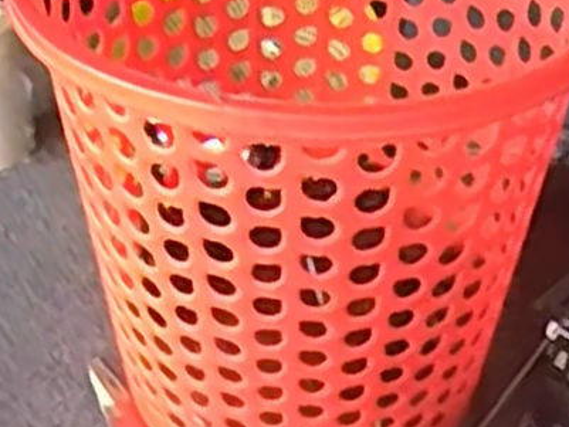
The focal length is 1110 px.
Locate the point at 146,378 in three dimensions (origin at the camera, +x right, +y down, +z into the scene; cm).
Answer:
(-6.4, 7.6, 52.4)

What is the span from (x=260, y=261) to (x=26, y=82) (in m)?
0.365

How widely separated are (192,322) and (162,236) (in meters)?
0.048

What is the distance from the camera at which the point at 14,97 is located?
0.733m

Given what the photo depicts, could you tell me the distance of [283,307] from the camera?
43.8 cm

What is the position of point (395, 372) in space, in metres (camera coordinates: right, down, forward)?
(0.047, 0.067, 0.479)

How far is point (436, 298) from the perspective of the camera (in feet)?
1.489

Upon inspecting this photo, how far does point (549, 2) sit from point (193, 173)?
0.688ft

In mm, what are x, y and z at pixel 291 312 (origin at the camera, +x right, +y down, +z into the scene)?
(3, 39, 440)

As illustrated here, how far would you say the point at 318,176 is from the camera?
39.1 cm

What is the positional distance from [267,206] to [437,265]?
79 millimetres

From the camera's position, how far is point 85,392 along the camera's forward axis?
0.597m

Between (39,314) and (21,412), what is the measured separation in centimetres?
6.6

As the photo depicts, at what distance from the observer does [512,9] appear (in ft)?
1.755

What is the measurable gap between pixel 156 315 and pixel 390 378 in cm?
10.3

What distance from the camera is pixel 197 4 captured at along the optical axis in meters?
0.579

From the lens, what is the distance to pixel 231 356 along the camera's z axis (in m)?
0.466

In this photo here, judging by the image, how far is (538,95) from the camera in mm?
400
